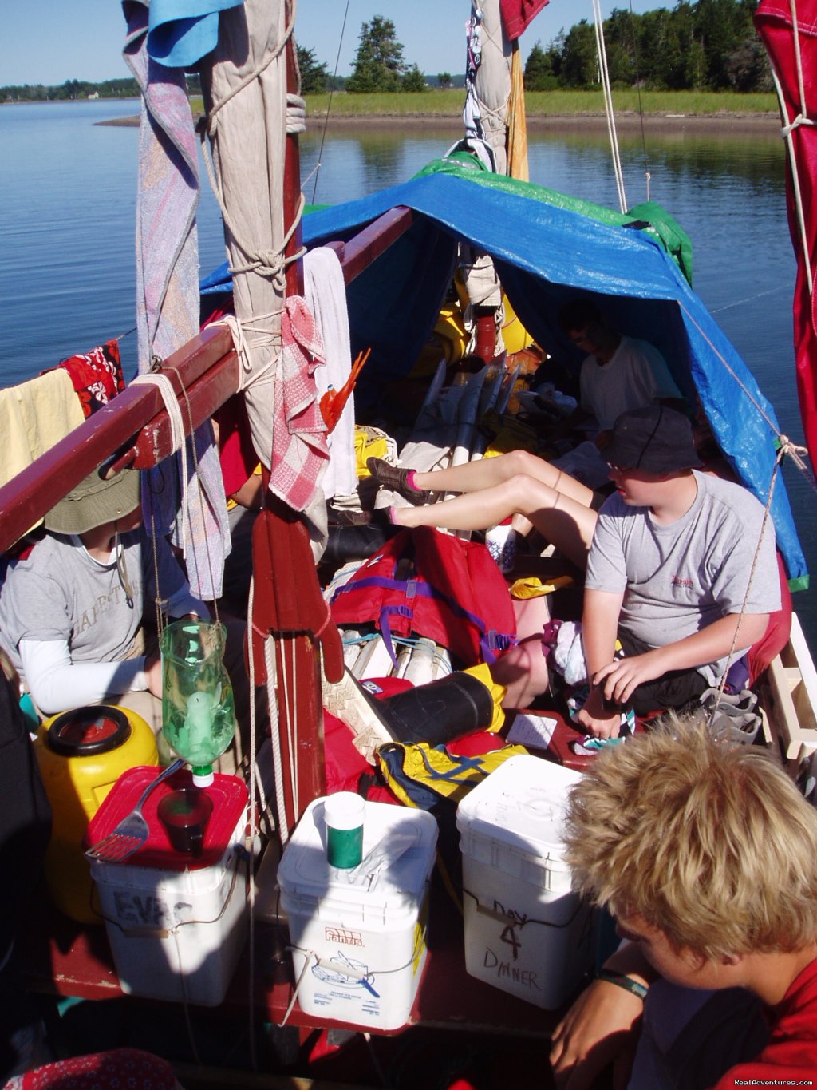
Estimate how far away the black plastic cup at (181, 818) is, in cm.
203.9
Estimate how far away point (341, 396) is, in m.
2.178
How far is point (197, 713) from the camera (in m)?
2.057
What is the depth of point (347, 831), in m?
1.951
